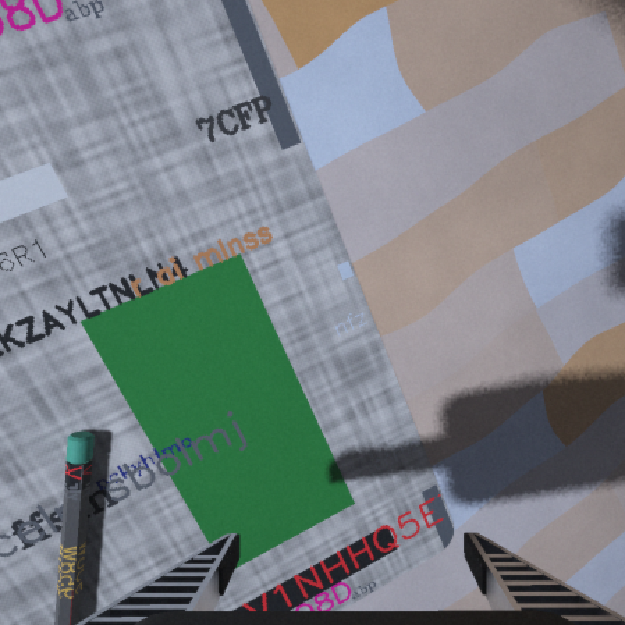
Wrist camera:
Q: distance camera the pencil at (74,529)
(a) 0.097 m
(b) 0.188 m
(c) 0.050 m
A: b
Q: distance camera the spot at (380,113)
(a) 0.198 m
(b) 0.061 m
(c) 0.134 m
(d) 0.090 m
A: a
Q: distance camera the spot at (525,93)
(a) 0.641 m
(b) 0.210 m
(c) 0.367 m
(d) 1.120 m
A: b
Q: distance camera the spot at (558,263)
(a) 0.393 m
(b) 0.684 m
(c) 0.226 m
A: c
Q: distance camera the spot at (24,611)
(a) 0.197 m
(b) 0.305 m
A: a
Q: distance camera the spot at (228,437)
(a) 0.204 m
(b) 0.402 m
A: a
